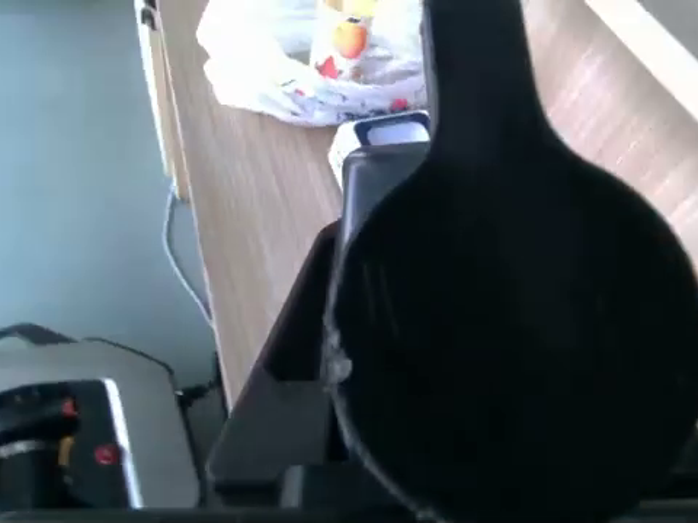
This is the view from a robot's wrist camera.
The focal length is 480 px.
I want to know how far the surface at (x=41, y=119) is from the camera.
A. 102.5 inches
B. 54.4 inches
B

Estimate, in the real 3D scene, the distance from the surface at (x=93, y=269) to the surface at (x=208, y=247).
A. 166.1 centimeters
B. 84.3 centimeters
B

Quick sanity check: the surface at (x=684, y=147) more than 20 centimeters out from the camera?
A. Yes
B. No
A

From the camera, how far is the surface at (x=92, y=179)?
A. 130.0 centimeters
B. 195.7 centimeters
A

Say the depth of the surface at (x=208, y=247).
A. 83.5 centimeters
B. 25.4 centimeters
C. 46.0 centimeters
C

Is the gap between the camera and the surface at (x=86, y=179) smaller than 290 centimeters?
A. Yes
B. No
A

